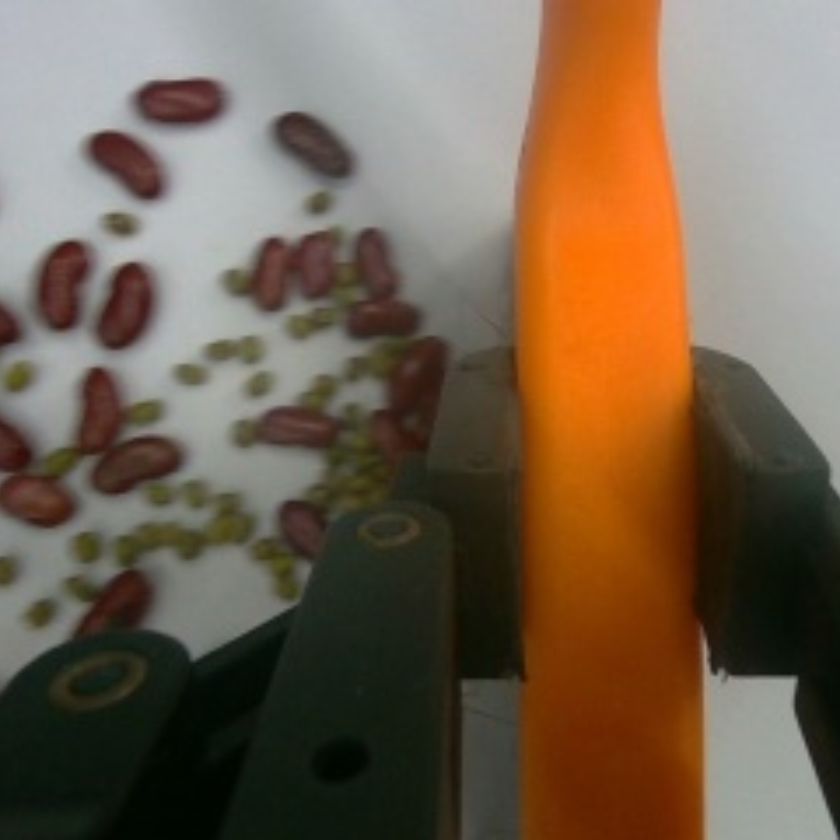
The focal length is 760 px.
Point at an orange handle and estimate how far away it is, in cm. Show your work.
Pixel: (614, 687)
Edge pixels: (524, 421), (688, 419)
Span in pixels = sqrt((688 - 524)^2 + (421 - 419)^2) = 164 px
Real span ≈ 1.7 cm
Distance from the camera = focal length * real span / span in pixels = 760 * 1.7 / 164 = 7.9 cm
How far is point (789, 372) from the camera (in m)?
0.179
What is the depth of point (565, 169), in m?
0.080
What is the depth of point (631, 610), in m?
0.080
